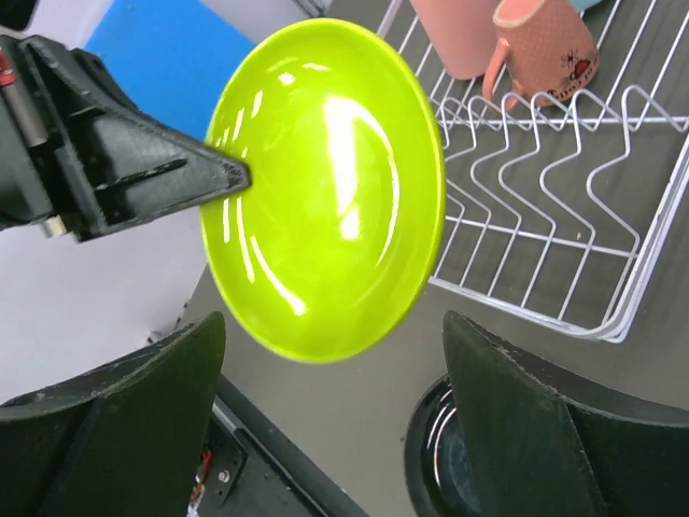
Looking at this photo, is pixel x=394, y=238 farther from the camera than the plate @ x=323, y=187? Yes or no?
Answer:
no
How far is pixel x=548, y=346 beyond pixel x=109, y=228 as seen from the camera? Answer in a sentence.
Answer:
From the camera, pixel x=548, y=346 is more distant than pixel x=109, y=228 by 11.7cm.
Depth check: is pixel x=678, y=359 in front of pixel x=222, y=121 from the camera's point of view? Yes or no?
Answer:
no
Distance from the plate @ x=323, y=187 to pixel x=446, y=31? Answer in a sentence.
Answer:
A straight line from pixel x=446, y=31 to the plate @ x=323, y=187 would be 31.1cm long.
What's the camera depth reading for pixel x=191, y=357? Answer in a sentence.
Answer:
From where the picture was taken, pixel x=191, y=357 is about 11.2cm away.
Depth of pixel x=446, y=31 from the viewer? Answer in a sentence.
Answer:
The estimated depth of pixel x=446, y=31 from the camera is 42.2cm.
Could you tell me how far apart pixel x=191, y=357 and pixel x=109, y=228 really are? Answer in a sentence.
Answer:
A string stretched from pixel x=191, y=357 to pixel x=109, y=228 would measure 13.9cm.
